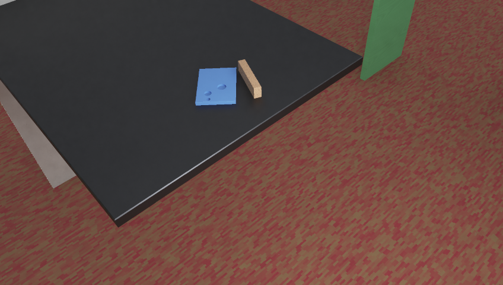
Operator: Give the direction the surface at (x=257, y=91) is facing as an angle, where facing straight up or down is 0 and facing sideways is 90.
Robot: 89 deg
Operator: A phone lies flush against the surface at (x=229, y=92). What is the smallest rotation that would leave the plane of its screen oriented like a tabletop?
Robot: 0 deg
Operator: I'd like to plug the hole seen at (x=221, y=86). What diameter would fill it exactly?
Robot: 2.4 cm
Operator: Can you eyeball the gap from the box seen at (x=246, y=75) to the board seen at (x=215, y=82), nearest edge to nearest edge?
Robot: 0.6 cm
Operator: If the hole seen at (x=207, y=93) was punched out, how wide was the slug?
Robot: 2.0 cm
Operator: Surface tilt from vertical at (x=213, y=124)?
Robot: 90 deg
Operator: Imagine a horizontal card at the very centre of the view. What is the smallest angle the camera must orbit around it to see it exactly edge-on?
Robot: 46 deg
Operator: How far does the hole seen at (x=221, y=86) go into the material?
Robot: 0.6 cm
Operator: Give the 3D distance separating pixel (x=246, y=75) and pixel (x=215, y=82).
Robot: 9.0 cm
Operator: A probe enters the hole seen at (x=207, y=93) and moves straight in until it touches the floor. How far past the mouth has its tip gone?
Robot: 0.6 cm
